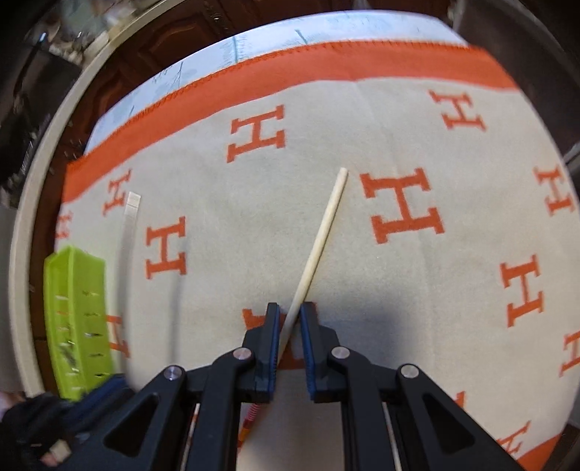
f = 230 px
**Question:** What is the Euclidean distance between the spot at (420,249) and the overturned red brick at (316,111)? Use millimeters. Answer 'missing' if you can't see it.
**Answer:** missing

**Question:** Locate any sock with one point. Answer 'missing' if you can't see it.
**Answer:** missing

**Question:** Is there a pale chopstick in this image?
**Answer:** yes

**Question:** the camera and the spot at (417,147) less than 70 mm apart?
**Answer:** no

